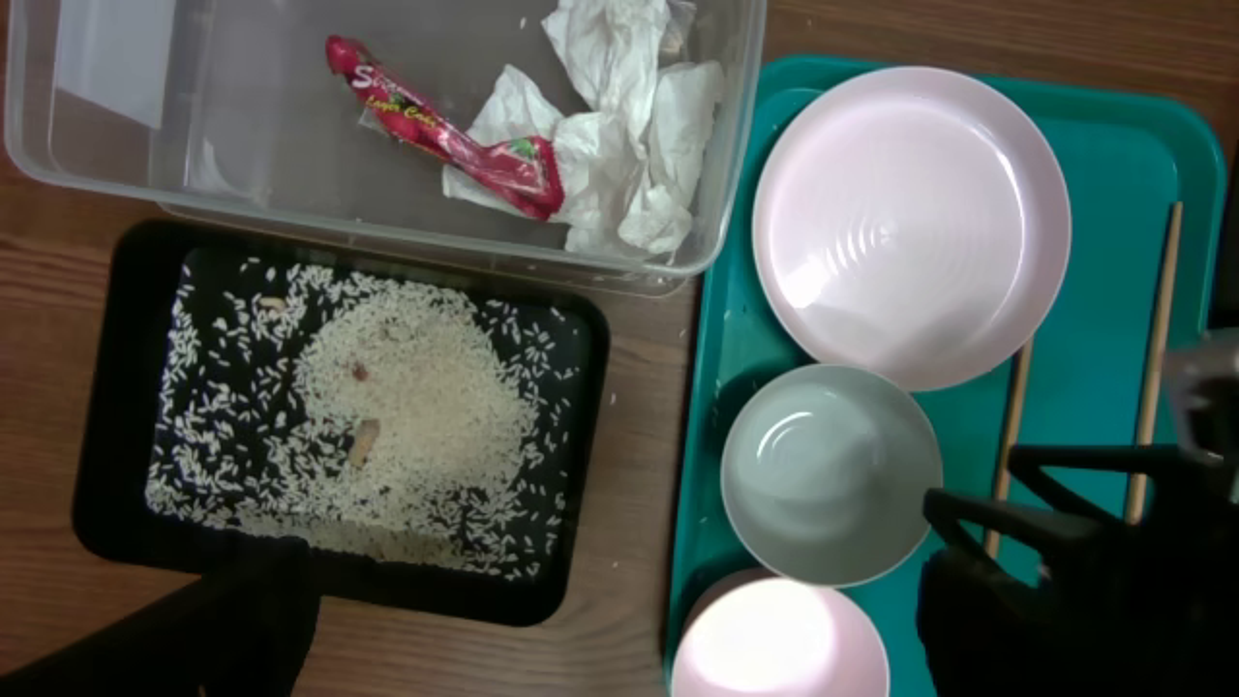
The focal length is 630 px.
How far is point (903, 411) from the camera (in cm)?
34.8
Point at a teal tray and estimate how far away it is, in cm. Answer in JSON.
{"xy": [1133, 144], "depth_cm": 38.4}
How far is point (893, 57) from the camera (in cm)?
38.0
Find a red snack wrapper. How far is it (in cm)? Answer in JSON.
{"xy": [513, 167], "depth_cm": 34.3}
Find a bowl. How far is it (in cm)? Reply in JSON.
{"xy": [833, 461], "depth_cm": 37.9}
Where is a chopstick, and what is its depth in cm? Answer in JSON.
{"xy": [1147, 417], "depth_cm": 38.5}
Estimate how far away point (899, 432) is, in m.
0.359
